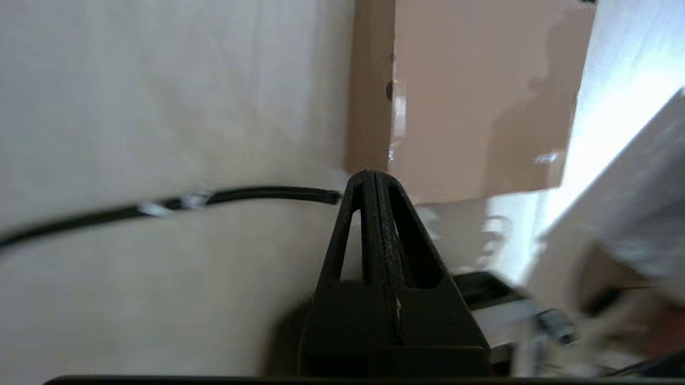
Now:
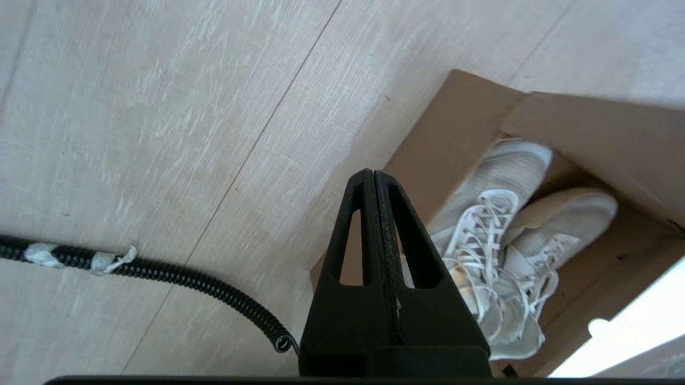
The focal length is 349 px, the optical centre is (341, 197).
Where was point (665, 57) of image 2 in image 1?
out of view
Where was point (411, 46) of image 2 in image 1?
out of view
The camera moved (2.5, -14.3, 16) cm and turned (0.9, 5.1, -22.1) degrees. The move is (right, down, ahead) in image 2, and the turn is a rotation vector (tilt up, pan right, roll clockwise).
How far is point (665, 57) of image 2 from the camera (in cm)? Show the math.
In image 1: out of view, so can't triangulate
Depth by eye ≈ 36.9 cm
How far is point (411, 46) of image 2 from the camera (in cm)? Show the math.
In image 1: out of view, so can't triangulate
Depth by eye ≈ 32.5 cm
